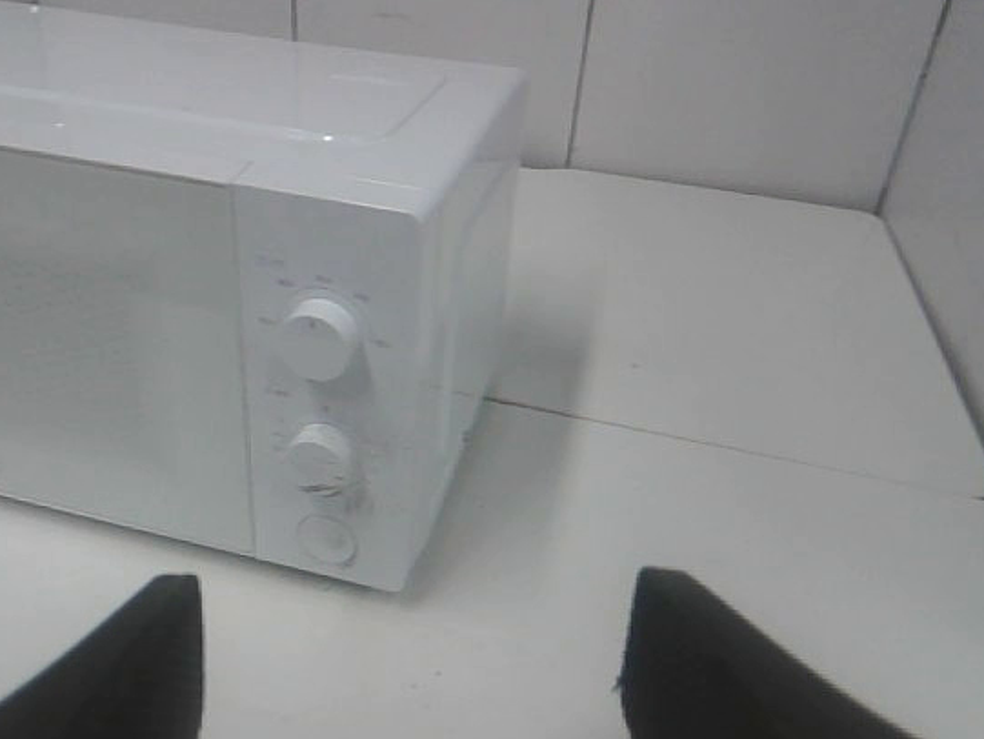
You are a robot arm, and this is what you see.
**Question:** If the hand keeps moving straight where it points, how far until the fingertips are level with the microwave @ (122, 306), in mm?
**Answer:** Roughly 366mm ahead of the tips.

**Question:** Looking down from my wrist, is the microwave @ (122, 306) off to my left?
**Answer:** Yes

